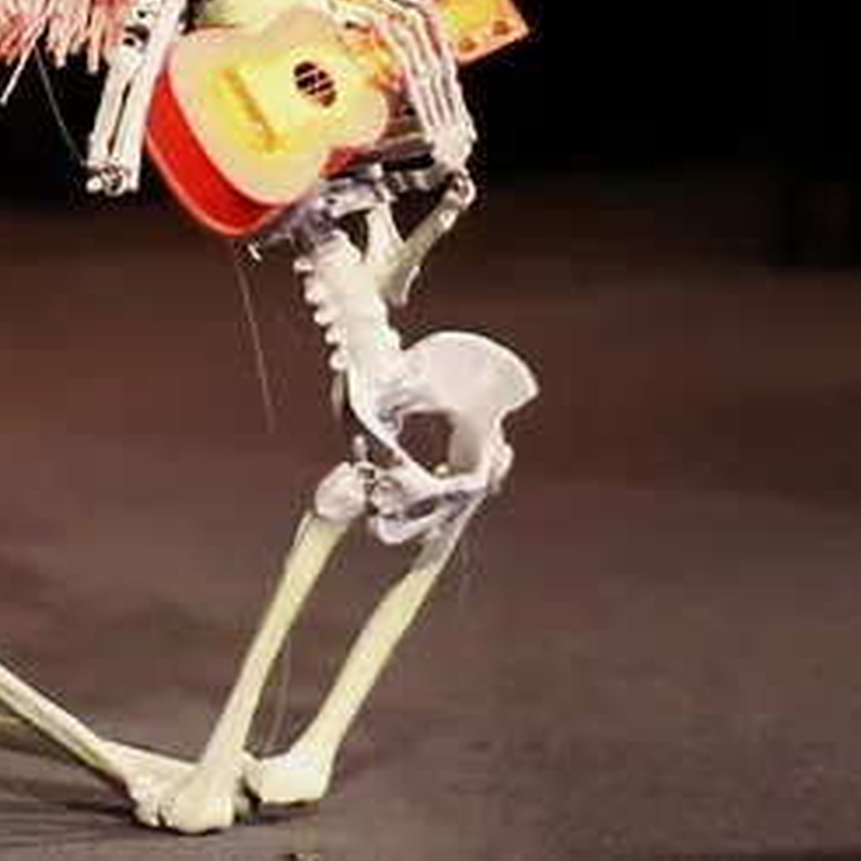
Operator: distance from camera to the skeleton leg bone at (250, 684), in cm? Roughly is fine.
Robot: 258cm.
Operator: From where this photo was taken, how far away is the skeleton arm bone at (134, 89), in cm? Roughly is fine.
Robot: 254cm.
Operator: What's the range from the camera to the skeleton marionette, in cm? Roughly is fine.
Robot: 252cm.
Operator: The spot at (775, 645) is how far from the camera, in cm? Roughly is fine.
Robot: 296cm.
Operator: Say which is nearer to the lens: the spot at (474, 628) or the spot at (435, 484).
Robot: The spot at (435, 484).
